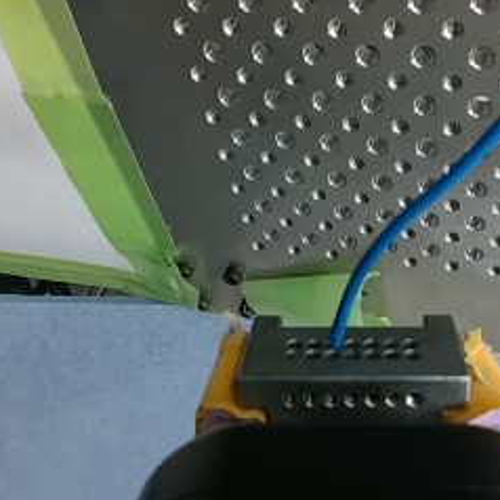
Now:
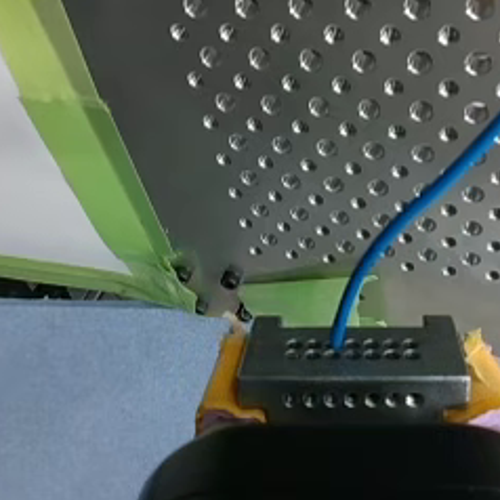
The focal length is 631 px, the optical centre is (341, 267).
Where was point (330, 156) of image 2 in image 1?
[334, 151]
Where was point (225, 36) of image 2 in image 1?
[228, 31]
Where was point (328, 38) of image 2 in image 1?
[332, 33]
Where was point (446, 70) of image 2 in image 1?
[450, 64]
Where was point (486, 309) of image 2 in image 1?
[489, 305]
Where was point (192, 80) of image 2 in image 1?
[195, 75]
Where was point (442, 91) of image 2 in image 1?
[445, 85]
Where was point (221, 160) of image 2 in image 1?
[224, 155]
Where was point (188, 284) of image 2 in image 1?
[190, 280]
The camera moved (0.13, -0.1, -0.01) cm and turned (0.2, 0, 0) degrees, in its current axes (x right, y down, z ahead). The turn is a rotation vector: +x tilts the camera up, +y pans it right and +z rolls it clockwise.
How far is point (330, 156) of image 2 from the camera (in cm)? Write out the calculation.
Same point in image 1: (334, 151)
Lens distortion: small
Without the rotation = (334, 151) rotated by (-0.2, 0, 0) degrees = (334, 153)
Shift in x = 334 - 330 = 4 px, too small to triangulate
Estimated depth: about 27.1 cm
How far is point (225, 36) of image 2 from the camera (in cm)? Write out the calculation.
Same point in image 1: (228, 31)
Lens distortion: small
Without the rotation = (228, 31) rotated by (-0.2, 0, 0) degrees = (228, 34)
Shift in x = 228 - 225 = 3 px, too small to triangulate
Estimated depth: about 23.8 cm
